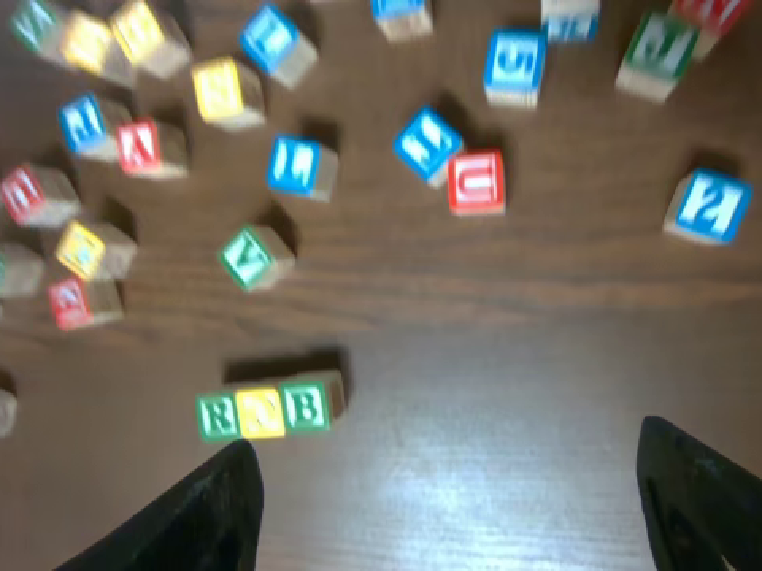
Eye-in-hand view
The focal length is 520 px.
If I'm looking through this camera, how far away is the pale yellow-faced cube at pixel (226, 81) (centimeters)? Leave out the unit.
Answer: 31.6
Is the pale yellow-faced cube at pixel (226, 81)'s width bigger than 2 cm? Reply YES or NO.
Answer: YES.
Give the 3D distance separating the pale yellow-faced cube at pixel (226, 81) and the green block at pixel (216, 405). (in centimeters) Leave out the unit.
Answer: 20.3
